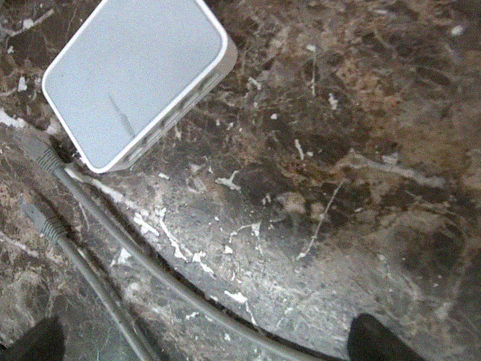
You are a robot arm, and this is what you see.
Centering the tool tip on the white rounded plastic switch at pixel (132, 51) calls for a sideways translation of 1.5 inches left.
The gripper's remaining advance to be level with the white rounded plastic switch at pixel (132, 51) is 4.2 inches.
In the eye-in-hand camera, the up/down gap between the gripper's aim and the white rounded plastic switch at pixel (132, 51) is 2.6 inches up.
